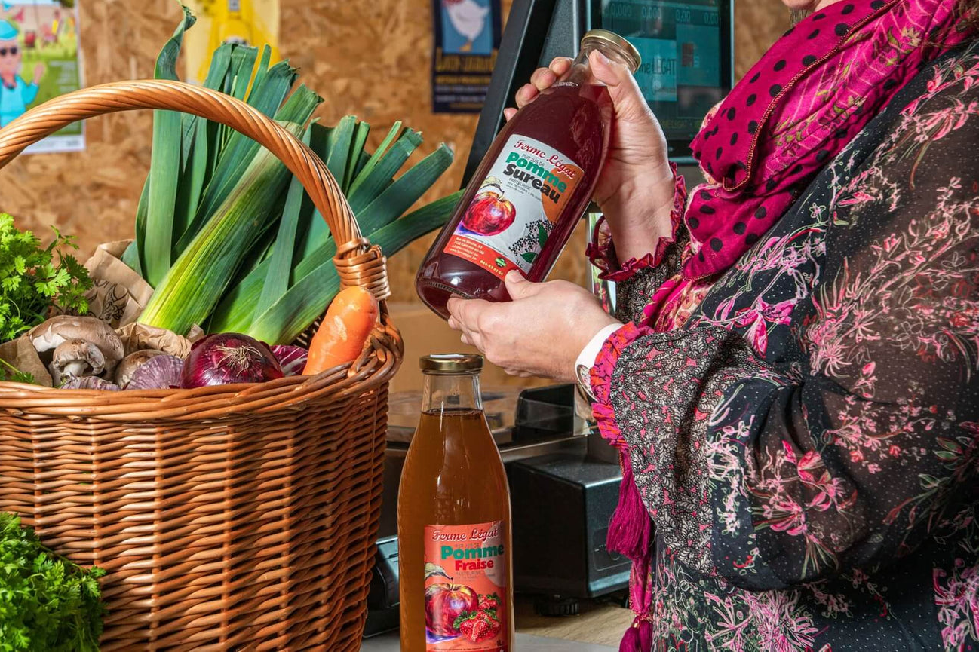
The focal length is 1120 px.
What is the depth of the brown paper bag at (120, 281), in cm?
112.9
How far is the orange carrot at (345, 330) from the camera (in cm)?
94.4
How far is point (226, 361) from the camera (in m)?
0.918
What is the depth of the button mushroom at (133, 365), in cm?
98.8
